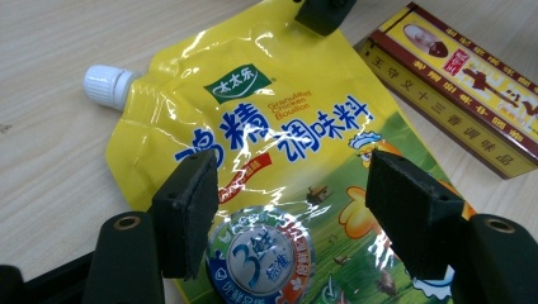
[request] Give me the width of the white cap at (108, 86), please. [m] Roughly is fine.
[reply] 0.02 meters.
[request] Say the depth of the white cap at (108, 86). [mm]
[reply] 133 millimeters.
